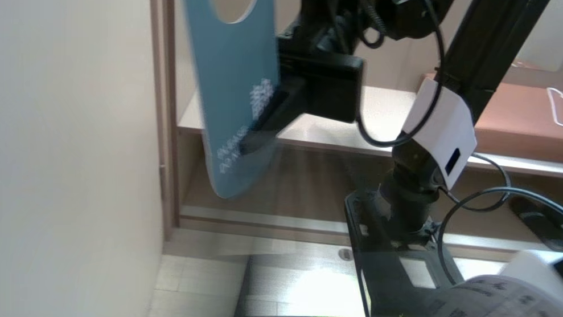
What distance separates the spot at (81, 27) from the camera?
18.7 in
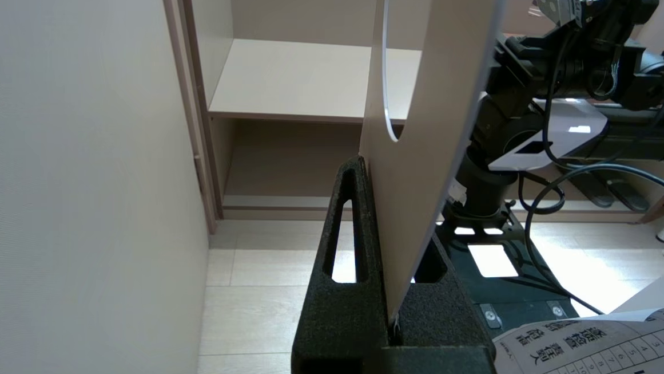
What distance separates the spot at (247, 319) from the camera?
41.1 in
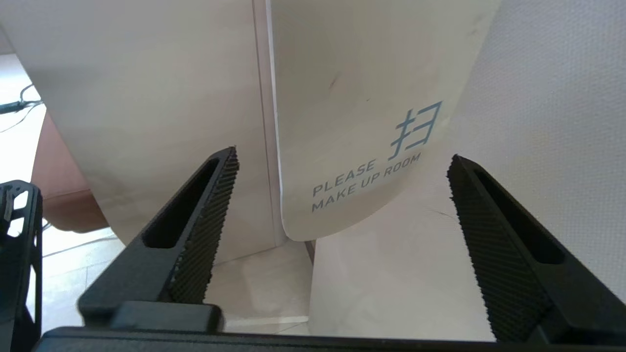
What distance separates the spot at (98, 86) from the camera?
20.6 in
